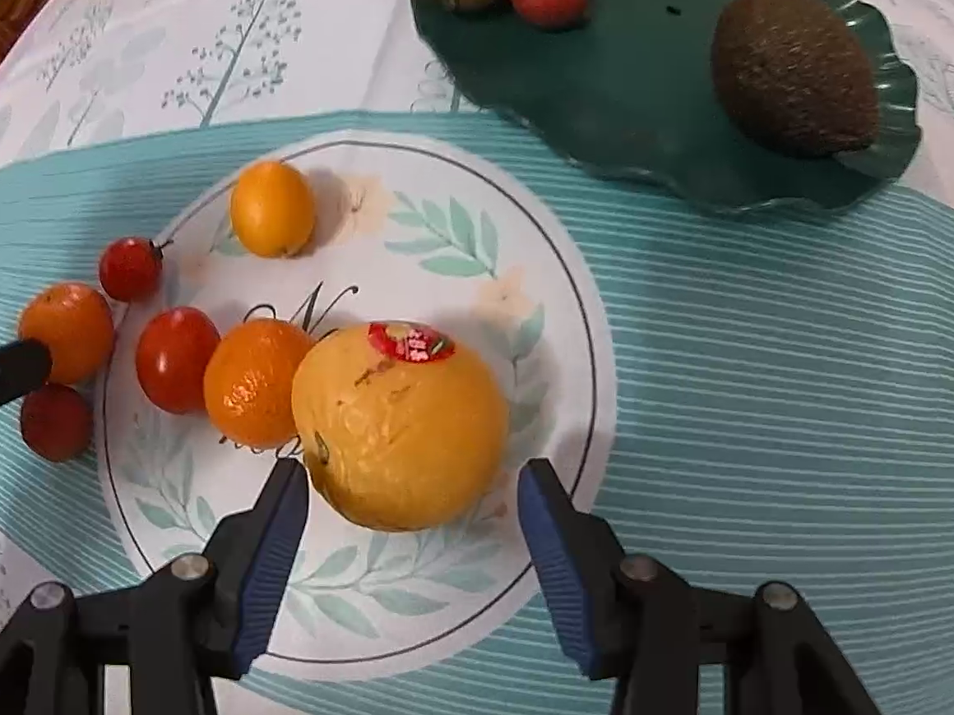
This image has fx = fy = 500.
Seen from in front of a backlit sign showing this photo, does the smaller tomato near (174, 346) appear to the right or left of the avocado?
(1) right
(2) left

2

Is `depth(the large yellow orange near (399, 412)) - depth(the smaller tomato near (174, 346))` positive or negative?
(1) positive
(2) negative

2

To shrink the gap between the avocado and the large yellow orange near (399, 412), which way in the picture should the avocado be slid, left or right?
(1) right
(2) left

2

